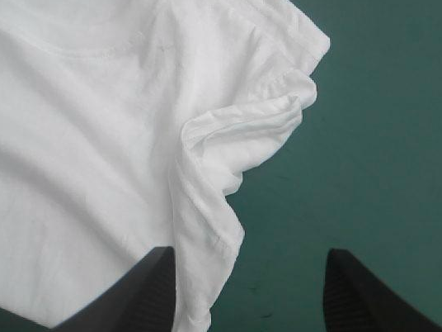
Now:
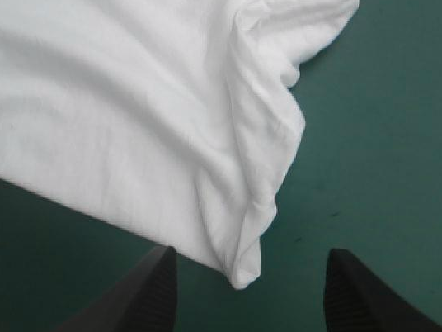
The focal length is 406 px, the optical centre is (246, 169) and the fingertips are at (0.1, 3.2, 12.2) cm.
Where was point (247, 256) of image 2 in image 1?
out of view
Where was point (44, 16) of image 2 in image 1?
out of view
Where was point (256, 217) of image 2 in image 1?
out of view
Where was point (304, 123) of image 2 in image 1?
[243, 234]
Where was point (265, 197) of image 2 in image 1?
[199, 311]
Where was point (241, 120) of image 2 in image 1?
[181, 231]
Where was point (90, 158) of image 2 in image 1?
[21, 255]
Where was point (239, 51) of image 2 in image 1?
[183, 165]
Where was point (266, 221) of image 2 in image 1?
out of view
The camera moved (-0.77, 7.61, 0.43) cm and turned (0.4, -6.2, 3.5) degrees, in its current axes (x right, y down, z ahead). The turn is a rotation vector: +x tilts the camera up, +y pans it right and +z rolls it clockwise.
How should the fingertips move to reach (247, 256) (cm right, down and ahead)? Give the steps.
In image 1: out of view, so can't triangulate
Depth by eye ≈ 27.6 cm
Right of the camera = (x - centre x) · depth / focal length = (247 - 246) · 27.6 / 406 = 0.1 cm
Down from the camera = (y - centre y) · depth / focal length = (256 - 169) · 27.6 / 406 = 5.9 cm
Offset = (right, down, depth) - fingertips = (0.1, 5.9, 27.6) - (0.1, 3.2, 12.2) = (0.0, 2.7, 15.4) cm
If I closed now, would that point be between the fingertips? no
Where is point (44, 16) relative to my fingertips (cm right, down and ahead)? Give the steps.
In image 1: out of view, so can't triangulate
Depth by eye ≈ 29.3 cm
Right of the camera ≈ -14.4 cm
Down from the camera ≈ -10.9 cm
Offset = (right, down, depth) - fingertips = (-14.4, -10.9, 29.3) - (0.1, 3.2, 12.2) = (-14.5, -14.1, 17.1) cm
If I closed now, would that point be between the fingertips? no
